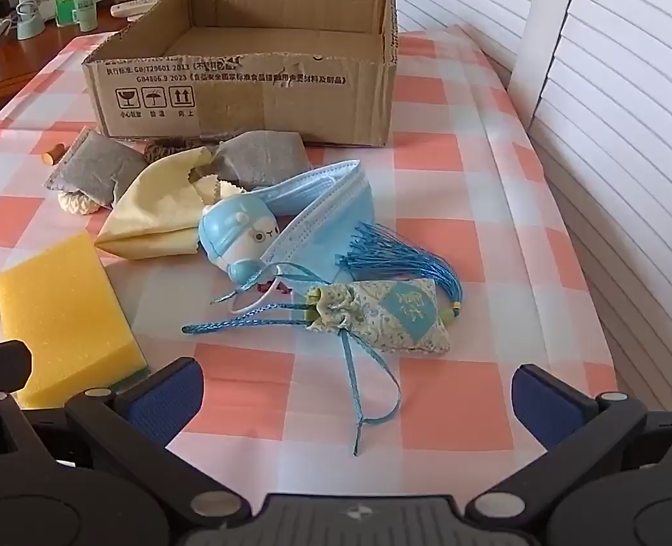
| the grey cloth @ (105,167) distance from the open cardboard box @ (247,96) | 12 centimetres. |
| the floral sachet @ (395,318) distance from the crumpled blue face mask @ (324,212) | 8 centimetres. |
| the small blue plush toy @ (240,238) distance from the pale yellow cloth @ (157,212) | 7 centimetres. |
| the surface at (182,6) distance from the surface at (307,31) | 15 centimetres. |
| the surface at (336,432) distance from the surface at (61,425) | 15 centimetres. |
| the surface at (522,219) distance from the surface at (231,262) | 21 centimetres. |
